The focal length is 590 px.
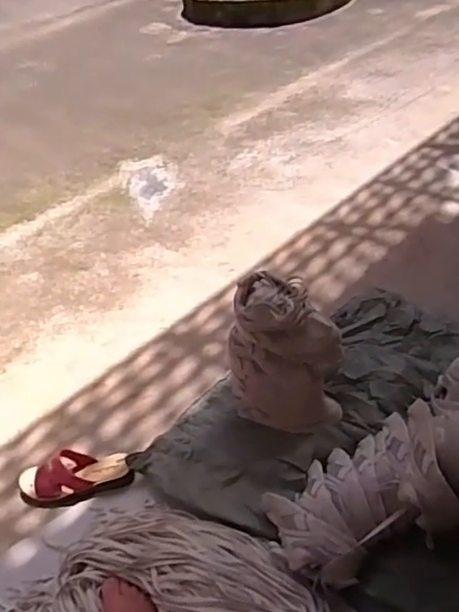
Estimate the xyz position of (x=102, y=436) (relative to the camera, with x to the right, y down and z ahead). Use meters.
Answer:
(-0.281, 0.292, 1.334)

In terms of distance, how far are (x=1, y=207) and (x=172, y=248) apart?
809 mm

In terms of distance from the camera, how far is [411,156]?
7.769ft

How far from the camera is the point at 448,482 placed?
87.2 centimetres

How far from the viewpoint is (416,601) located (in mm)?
961

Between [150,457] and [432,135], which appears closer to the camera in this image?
[150,457]

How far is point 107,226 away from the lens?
6.992 ft

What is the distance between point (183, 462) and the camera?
1175 mm

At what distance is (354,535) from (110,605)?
41.2 cm

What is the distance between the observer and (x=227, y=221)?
2.097 meters

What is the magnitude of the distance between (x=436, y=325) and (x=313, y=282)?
1.397ft

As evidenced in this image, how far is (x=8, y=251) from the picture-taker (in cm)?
208.2

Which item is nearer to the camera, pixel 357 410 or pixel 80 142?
pixel 357 410

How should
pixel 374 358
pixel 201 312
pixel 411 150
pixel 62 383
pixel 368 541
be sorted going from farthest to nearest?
1. pixel 411 150
2. pixel 201 312
3. pixel 62 383
4. pixel 374 358
5. pixel 368 541

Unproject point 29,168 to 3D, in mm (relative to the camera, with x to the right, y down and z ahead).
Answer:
(-823, -564, 2618)

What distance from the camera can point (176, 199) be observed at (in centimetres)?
225.7

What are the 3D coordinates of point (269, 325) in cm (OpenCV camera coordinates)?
(7.8, 3.7, 112.1)

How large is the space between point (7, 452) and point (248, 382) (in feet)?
1.844

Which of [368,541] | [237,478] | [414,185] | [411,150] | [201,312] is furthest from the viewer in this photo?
[411,150]

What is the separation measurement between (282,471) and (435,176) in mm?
1450

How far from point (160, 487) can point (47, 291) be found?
2.913ft

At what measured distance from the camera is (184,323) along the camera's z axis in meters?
1.664

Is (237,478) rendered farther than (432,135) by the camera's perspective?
No
